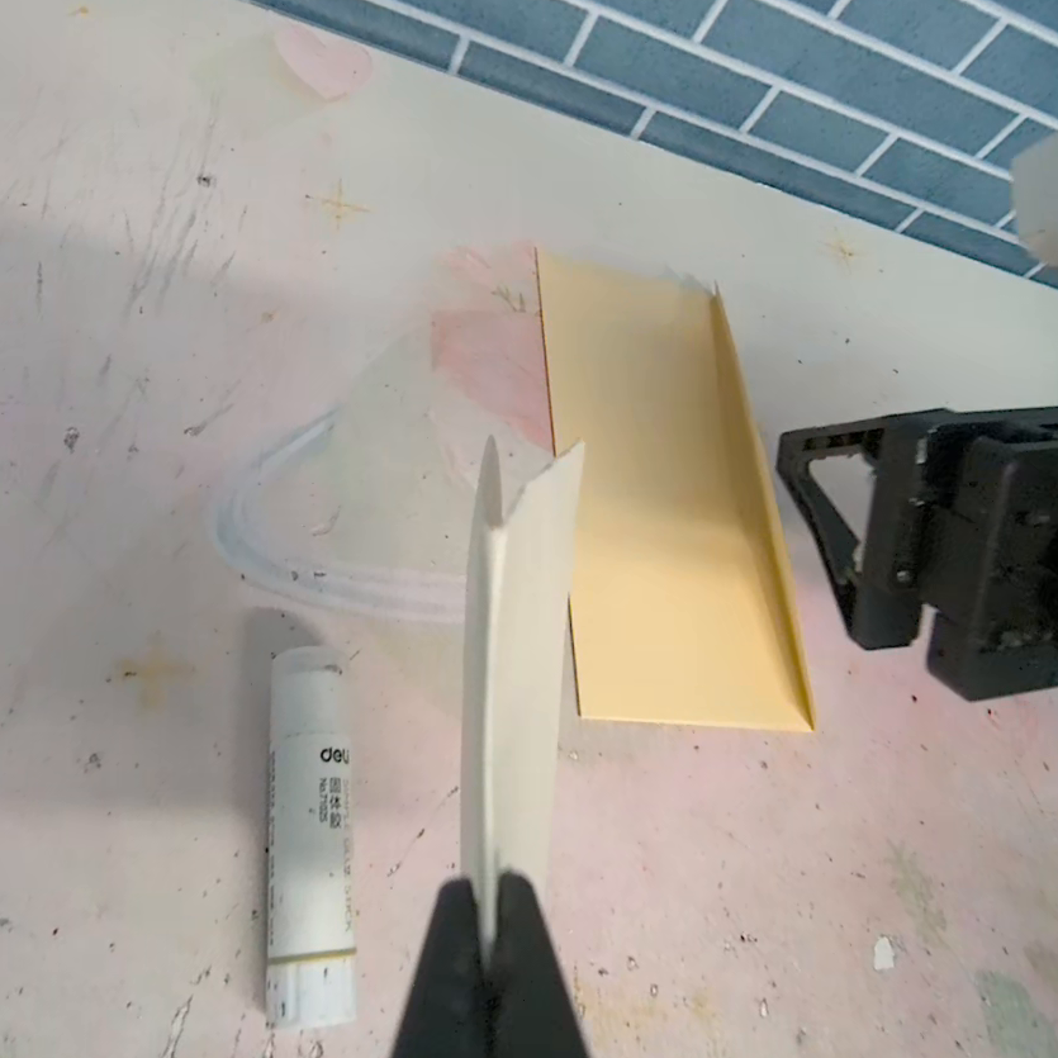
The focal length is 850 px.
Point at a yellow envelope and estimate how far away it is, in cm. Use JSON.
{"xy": [684, 627], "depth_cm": 36.2}
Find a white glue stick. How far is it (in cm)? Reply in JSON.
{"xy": [313, 997], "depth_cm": 23.5}
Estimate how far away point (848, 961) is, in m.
0.319
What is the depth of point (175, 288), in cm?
35.2
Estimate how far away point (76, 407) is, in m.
0.312
